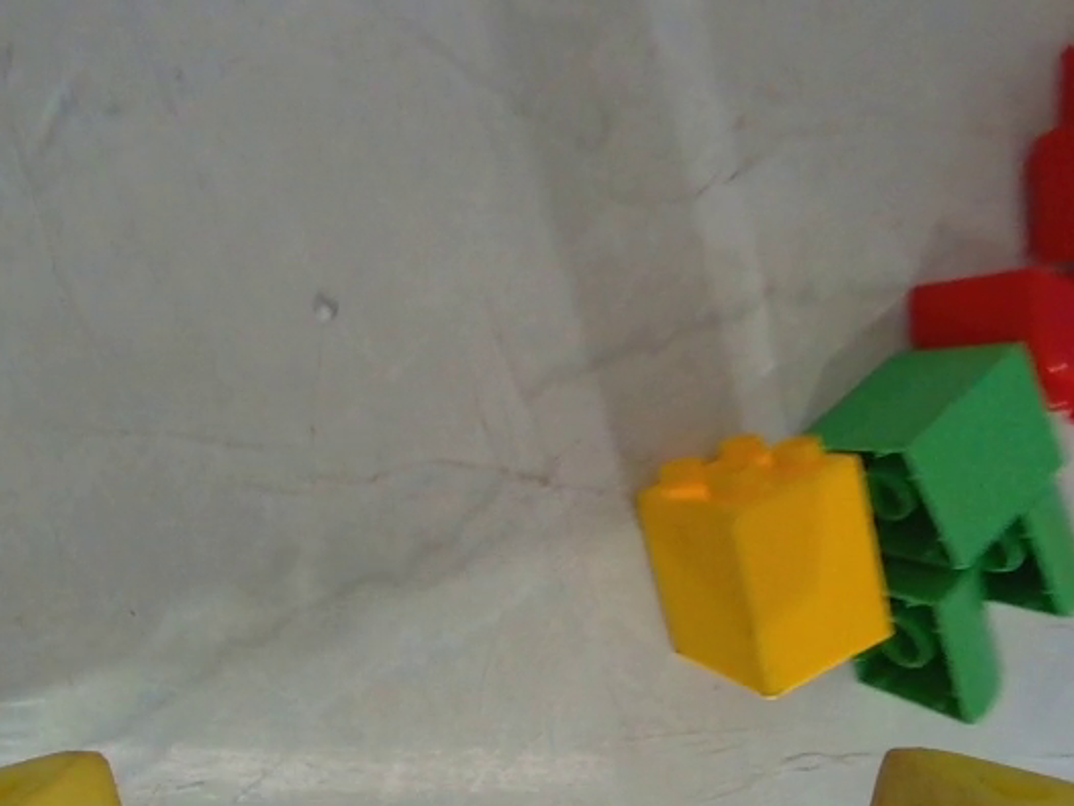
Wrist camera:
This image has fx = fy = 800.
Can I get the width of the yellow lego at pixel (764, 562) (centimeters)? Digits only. 4.3
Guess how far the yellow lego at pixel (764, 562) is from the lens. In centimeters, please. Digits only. 14.6
